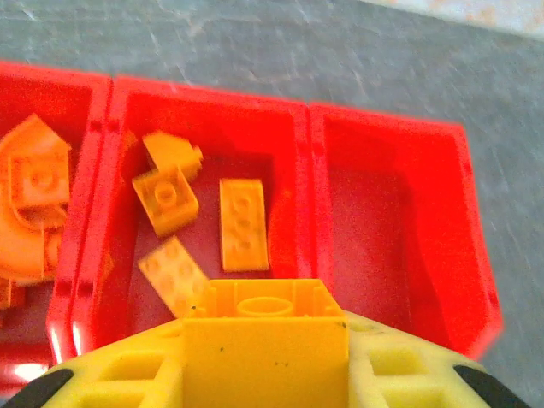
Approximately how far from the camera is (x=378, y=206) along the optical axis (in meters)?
0.298

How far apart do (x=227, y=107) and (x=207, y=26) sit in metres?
0.157

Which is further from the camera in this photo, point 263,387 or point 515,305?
point 515,305

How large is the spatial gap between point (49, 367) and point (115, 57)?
24.3 centimetres

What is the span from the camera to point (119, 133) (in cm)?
18.7

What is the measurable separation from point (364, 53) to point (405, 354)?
34.9cm

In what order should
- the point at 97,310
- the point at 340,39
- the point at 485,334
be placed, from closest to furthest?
1. the point at 97,310
2. the point at 485,334
3. the point at 340,39

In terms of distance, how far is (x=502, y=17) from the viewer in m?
0.426

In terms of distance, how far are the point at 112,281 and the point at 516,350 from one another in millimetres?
326

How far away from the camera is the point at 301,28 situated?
345 mm

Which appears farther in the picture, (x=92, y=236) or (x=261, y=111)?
(x=261, y=111)

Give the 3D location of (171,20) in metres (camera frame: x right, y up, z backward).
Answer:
(-0.095, 0.173, -0.313)

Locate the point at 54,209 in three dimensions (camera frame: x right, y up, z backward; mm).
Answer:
(-133, -3, -202)

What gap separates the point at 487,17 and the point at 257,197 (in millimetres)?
399

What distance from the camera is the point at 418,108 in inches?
13.68

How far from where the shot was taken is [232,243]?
238 millimetres

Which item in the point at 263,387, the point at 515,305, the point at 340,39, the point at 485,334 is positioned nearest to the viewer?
the point at 263,387

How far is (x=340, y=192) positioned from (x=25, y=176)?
229mm

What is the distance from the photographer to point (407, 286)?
0.280m

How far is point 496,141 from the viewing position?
0.358 m

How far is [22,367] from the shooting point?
6.80 inches

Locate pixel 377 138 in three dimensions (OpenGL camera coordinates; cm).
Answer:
(7.6, 4.8, -24.5)

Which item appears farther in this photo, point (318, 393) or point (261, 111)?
point (261, 111)
